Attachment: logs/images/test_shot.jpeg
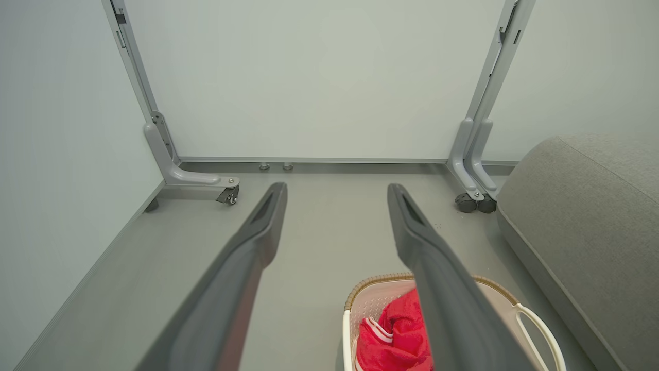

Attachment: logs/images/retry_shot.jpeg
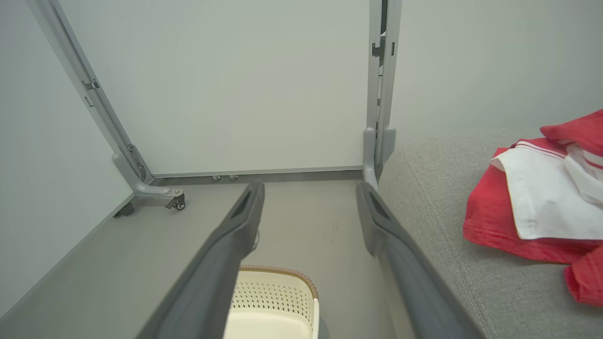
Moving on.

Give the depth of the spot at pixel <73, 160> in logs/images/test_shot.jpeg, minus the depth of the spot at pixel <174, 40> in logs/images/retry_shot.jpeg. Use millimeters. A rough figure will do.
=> -269
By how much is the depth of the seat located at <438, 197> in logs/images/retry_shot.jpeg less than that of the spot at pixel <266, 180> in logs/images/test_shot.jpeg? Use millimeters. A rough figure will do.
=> 527
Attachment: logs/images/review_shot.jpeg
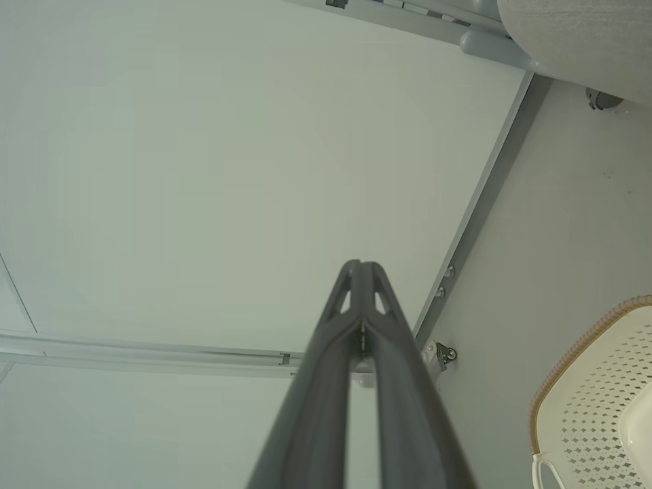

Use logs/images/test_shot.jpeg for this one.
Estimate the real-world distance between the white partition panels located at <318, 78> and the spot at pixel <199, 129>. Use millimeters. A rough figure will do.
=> 400
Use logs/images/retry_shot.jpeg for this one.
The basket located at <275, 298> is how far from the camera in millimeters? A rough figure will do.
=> 519
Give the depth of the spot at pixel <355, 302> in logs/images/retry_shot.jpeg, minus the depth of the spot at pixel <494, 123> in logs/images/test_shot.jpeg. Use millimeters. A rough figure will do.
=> -269
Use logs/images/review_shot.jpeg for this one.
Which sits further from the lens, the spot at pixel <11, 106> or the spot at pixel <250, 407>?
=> spot at pixel <250, 407>
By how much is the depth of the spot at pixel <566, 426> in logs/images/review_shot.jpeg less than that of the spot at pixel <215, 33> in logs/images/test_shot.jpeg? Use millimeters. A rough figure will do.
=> 197
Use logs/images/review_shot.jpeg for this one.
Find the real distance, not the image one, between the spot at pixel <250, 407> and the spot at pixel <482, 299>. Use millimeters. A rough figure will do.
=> 689
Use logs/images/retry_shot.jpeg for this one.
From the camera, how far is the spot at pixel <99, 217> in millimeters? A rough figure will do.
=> 778
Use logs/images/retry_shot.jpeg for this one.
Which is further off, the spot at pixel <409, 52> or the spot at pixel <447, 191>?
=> spot at pixel <409, 52>
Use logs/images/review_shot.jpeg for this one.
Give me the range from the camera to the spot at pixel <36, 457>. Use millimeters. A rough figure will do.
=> 788
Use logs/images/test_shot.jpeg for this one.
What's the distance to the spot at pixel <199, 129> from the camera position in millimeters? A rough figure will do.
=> 773
